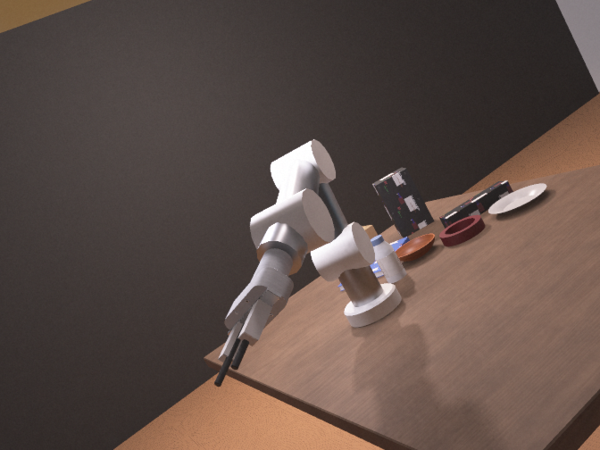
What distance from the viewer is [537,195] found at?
1.335m

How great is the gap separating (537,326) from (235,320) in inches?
16.31

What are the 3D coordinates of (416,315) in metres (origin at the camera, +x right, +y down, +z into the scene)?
(0.212, 0.165, 1.084)

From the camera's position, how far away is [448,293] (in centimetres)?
110.1

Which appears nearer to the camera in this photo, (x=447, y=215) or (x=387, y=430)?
(x=387, y=430)

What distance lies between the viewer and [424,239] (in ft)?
4.794

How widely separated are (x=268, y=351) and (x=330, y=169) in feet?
1.478

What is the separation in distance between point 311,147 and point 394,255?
1.110ft

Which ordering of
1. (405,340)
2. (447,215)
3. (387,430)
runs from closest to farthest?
(387,430) → (405,340) → (447,215)

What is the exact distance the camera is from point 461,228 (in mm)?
1418

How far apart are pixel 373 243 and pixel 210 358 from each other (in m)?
0.555

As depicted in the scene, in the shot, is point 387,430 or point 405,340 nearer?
point 387,430

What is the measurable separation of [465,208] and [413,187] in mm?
207

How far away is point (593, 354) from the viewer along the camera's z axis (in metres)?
0.686

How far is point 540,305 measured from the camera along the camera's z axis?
0.864 metres

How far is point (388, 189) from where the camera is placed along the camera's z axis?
163.3cm

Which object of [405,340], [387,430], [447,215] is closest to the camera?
[387,430]

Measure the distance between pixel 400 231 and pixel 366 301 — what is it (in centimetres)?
51.3

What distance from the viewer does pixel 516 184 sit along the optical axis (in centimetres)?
155.3

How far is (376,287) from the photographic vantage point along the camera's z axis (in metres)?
1.182

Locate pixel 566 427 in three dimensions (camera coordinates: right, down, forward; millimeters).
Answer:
(270, 205, 598)

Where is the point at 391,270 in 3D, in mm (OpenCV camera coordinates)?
(204, 102, 1327)
